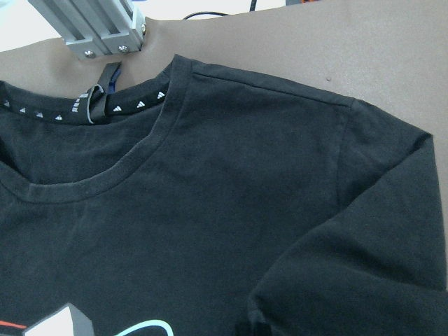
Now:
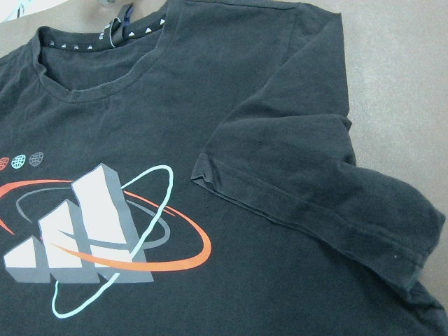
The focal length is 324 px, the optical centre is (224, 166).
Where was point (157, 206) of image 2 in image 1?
out of view
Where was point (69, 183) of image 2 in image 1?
[21, 330]
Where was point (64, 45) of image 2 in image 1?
[23, 110]
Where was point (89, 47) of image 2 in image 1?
[59, 117]
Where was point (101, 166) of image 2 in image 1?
[68, 309]
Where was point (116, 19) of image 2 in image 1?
[97, 88]
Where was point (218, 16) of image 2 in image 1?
[238, 100]
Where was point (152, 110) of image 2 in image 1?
[144, 228]
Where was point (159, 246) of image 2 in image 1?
out of view
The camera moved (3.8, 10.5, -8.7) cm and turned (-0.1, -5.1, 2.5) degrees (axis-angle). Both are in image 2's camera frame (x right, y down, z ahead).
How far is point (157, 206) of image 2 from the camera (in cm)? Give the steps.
Same point in image 1: out of view, so can't triangulate
Depth by eye ~ 29.5 cm
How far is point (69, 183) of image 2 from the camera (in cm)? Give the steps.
Same point in image 1: (21, 330)
Lens distortion: small
Corrected for the turn = (21, 330) rotated by (0.1, 5.1, -2.5) degrees = (66, 329)
Disparity in y = 329 - 183 = 146 px
Pixels from centre = 329 - 166 = 163 px
Depth = (focal length * move down - pixels from centre * move ahead) / disparity = (324 * 10.5 - 163 * (-8.7)) / 146 = (3402 - (-1418.1)) / 146 = 4820.1 / 146 = 33.0 cm
